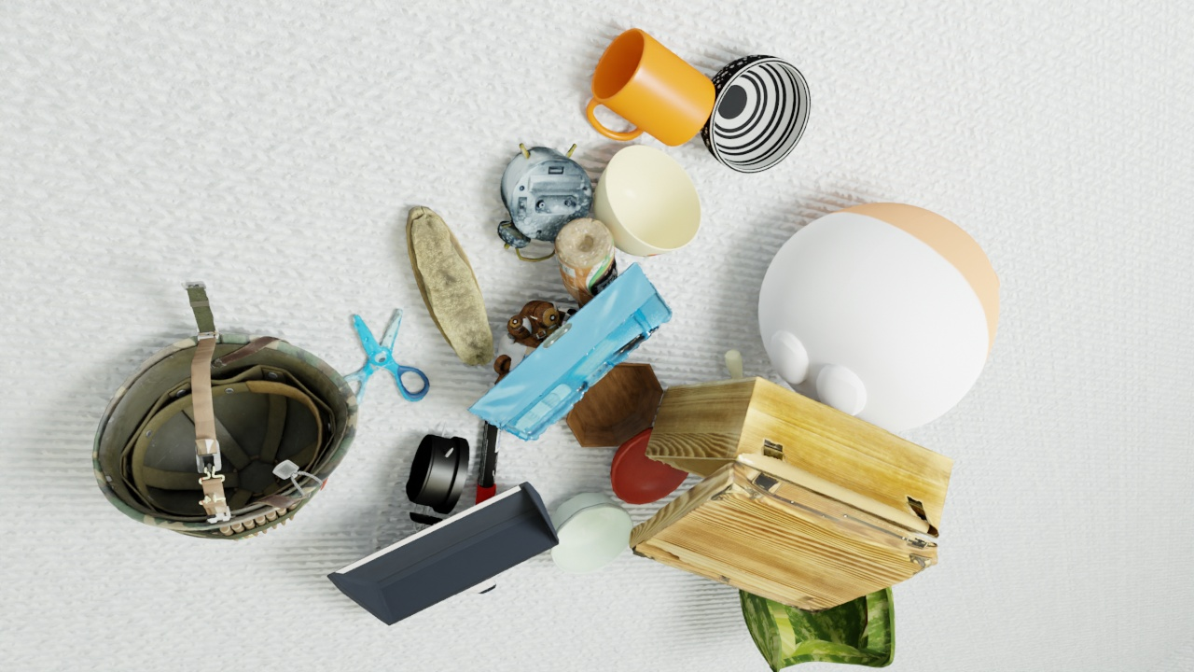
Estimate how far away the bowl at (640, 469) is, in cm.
113.5
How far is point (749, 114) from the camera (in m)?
0.868
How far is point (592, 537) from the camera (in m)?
1.103
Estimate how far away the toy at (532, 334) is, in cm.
94.9
